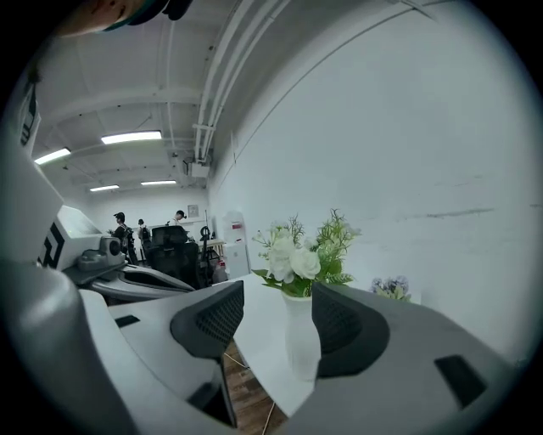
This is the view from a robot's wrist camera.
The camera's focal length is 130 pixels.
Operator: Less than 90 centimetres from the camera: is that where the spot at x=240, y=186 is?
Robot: No
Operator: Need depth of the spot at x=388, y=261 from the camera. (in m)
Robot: Looks like 0.454 metres.
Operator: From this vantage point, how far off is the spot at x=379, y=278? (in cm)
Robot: Roughly 48.3 centimetres from the viewpoint.
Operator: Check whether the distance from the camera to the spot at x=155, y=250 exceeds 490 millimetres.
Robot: Yes
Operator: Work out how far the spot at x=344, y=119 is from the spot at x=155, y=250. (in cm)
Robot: Close to 179.7 centimetres.
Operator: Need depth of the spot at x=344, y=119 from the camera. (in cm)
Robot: The camera is 56.7 centimetres from the spot at x=344, y=119.
